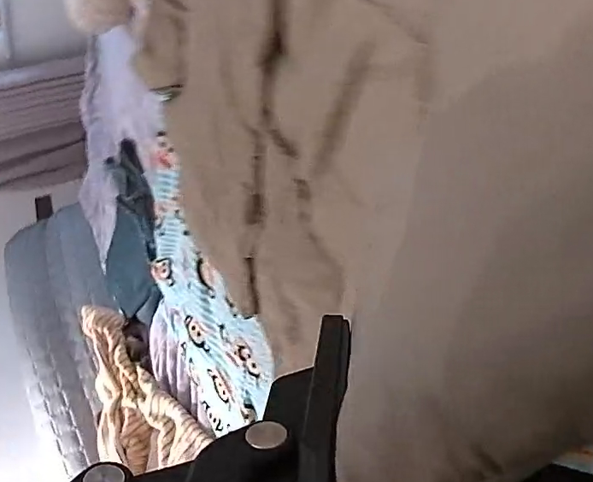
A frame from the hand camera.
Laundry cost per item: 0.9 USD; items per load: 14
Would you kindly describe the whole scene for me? A large piece of tan or brown fabric fills much of the view, with several other cloths heaped beside it, including a light blue one with a cartoon print and a yellowish striped one. A grey quilted padded surface is at the left, and part of a black gripper reaches in from the bottom. The view appears to be turned on its side.
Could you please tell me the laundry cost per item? 0.9 USD
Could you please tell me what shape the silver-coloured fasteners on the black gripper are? Round, like discs
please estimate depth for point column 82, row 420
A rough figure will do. About 1.5 meters.
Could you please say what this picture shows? It shows a sideways close-up of a pile of assorted fabrics, mostly a large tan one, with a black gripper in front of them.
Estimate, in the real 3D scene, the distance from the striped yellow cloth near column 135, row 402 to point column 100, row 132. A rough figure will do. It comes to 0.8 meters.
